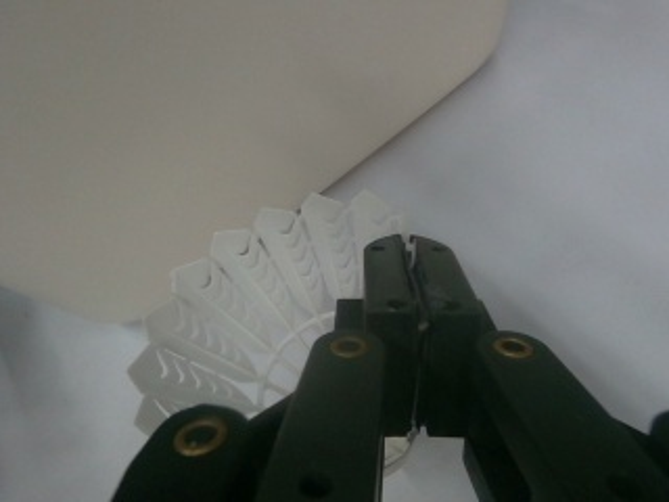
Q1. Work out how far pixel x=231, y=88 is from the camera's viewpoint. In m, please. Return JSON.
A1. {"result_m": 0.135}

Q2. Checking: how far is pixel x=642, y=53 from my camera right now in m? Return JSON.
A2. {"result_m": 0.216}

Q3. distance from pixel x=9, y=431 to pixel x=258, y=93 in m? Return JSON.
A3. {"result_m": 0.175}

Q4. For pixel x=279, y=153 and pixel x=515, y=65, which is farther from the camera? Return JSON.
A4. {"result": "pixel x=515, y=65"}

Q5. Estimate how far pixel x=515, y=65 lies from pixel x=642, y=53 in the physical scene. In m, please. Return JSON.
A5. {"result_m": 0.061}

Q6. How much is the distance from pixel x=279, y=153 to pixel x=555, y=411 in m? Return JSON.
A6. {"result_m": 0.134}

